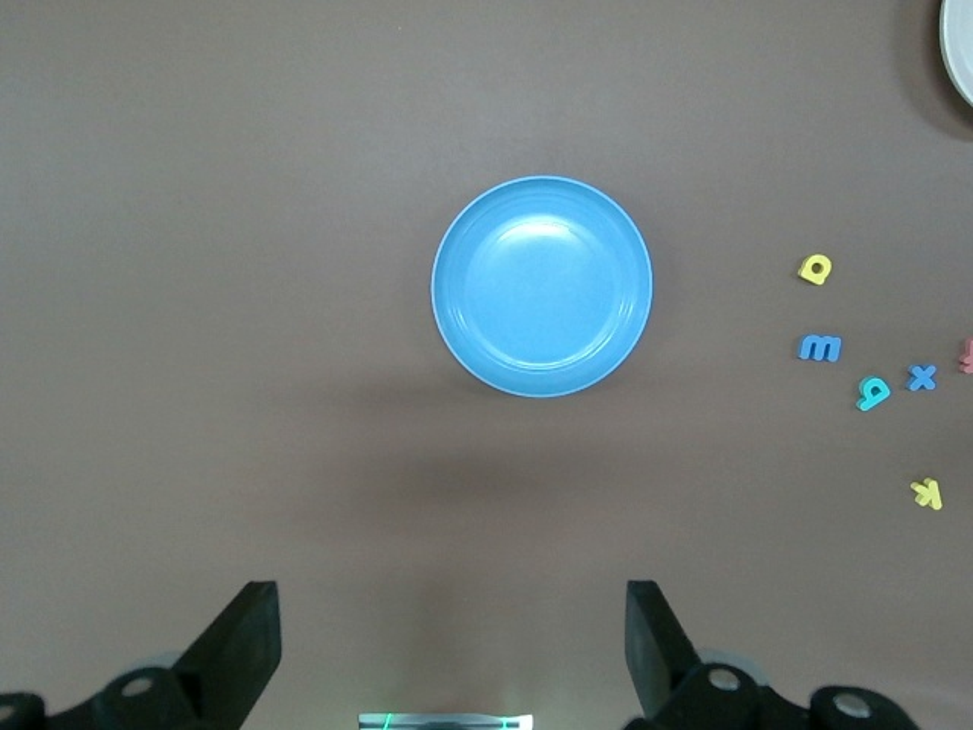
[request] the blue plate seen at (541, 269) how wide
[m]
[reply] 0.195 m
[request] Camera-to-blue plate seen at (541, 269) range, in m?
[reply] 0.536 m
